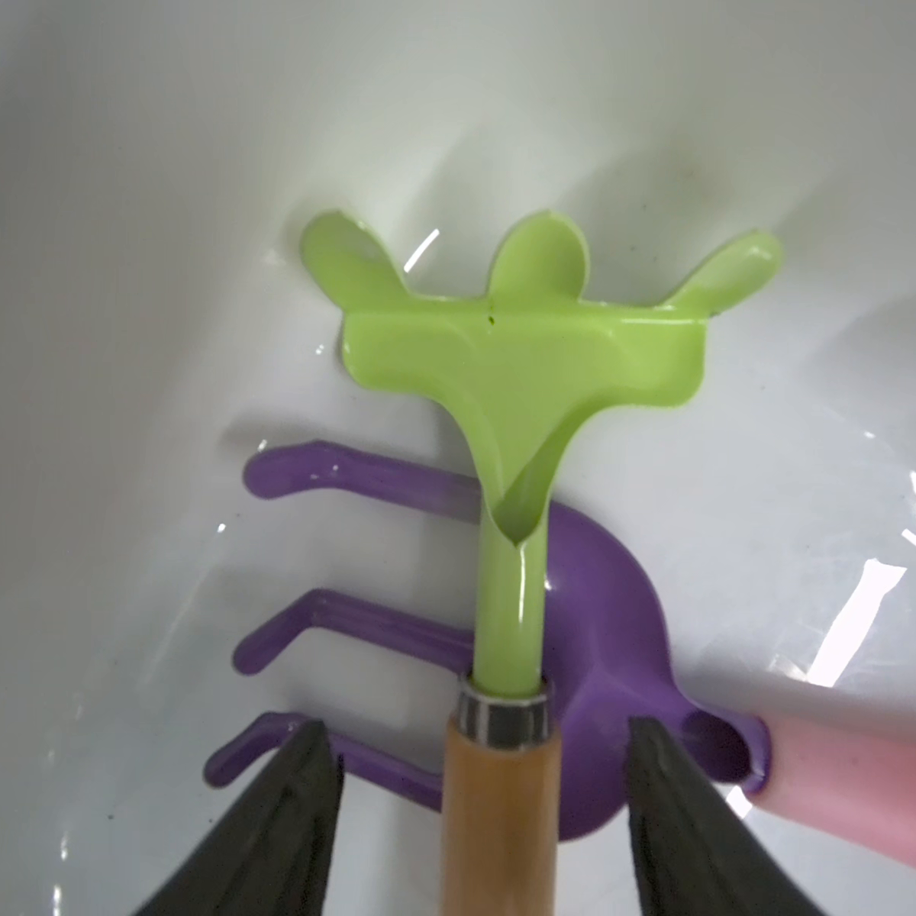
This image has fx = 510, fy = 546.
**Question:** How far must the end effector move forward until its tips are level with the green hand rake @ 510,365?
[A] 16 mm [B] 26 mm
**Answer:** [B]

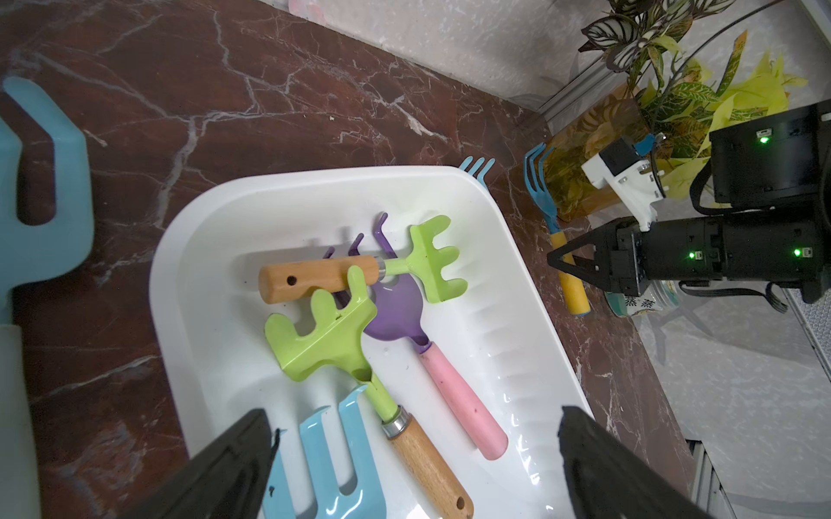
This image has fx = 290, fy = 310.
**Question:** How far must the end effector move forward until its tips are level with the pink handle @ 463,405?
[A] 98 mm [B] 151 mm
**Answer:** [A]

